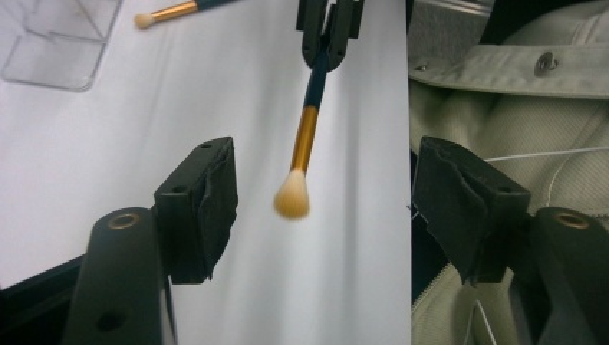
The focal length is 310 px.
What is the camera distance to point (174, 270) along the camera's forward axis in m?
0.079

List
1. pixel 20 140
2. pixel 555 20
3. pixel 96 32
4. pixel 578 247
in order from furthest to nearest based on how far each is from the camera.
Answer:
pixel 555 20
pixel 96 32
pixel 20 140
pixel 578 247

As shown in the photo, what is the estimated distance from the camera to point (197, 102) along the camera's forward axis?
0.751ft

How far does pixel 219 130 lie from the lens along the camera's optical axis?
0.736ft

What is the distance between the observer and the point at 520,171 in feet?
0.753

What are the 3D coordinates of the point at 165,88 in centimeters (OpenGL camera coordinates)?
(-10.2, 6.2, -22.9)

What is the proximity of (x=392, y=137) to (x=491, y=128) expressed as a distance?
10.0cm

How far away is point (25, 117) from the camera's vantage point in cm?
20.8

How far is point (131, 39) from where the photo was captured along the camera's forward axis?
0.237 m

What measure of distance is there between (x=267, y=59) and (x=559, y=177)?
0.735 ft

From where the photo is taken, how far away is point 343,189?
8.78 inches

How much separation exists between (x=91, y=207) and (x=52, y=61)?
110 mm

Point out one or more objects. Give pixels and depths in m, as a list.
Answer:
- brush [306,137]: 0.137 m
- organizer [58,43]: 0.219 m

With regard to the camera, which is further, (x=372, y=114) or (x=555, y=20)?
(x=555, y=20)

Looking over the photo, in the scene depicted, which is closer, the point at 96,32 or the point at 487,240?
the point at 487,240

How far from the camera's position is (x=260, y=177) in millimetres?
217

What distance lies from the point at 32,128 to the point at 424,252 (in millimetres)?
300

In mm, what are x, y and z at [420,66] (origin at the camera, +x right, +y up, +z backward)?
(114, 105, -307)
